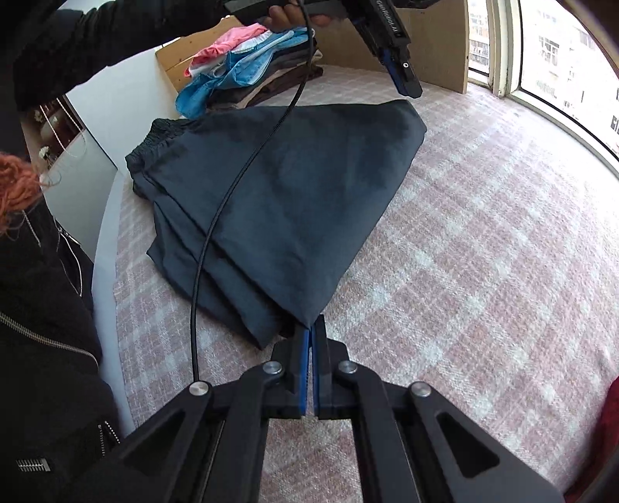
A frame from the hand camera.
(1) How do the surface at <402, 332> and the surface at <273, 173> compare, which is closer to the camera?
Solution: The surface at <402, 332>
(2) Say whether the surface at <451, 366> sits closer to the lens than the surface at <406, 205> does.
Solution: Yes
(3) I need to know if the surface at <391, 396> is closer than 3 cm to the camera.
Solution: No
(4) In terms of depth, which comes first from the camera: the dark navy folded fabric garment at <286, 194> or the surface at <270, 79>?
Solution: The dark navy folded fabric garment at <286, 194>
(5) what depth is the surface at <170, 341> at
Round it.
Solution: 16 cm
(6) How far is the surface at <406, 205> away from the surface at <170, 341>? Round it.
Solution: 21 cm
